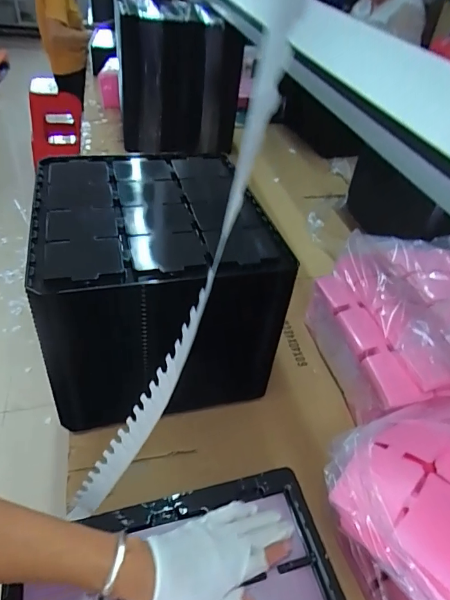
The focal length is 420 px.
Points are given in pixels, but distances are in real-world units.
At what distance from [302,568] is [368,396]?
0.285m

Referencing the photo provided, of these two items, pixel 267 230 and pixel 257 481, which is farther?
pixel 267 230

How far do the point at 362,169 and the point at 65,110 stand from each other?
5.934 ft

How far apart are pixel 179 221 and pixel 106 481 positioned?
356mm

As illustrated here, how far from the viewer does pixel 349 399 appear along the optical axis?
72.1cm

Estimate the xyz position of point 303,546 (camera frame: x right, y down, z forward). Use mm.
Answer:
(90, 282, 478)

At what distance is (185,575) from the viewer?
1.359 feet

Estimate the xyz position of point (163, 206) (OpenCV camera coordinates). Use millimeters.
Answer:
(-95, -144, 646)

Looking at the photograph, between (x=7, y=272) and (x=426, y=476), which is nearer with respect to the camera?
(x=426, y=476)

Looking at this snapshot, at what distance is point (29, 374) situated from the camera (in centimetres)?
153.6

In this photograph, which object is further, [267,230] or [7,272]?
[7,272]

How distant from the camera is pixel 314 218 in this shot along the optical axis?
3.975 ft

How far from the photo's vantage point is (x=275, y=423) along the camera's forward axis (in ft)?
2.378

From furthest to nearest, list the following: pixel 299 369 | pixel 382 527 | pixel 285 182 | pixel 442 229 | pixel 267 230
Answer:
pixel 285 182, pixel 442 229, pixel 299 369, pixel 267 230, pixel 382 527

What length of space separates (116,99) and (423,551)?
1.648m

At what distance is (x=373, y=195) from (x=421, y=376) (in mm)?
929

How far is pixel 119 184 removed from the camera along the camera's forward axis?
67.9 cm

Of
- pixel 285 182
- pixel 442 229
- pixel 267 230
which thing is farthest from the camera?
pixel 285 182

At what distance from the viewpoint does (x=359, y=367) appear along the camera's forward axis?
68.5 centimetres

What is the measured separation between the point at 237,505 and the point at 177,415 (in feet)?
0.747

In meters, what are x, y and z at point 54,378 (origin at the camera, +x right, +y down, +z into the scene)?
(-0.255, 0.118, 0.626)

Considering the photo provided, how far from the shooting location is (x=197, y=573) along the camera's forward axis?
16.44 inches

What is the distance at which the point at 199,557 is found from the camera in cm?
42.9
